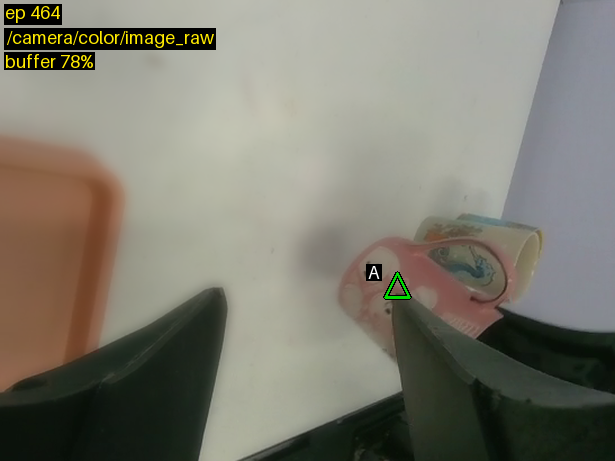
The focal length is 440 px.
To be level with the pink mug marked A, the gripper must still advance 121 mm.
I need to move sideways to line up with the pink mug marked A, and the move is 63 mm to the right.
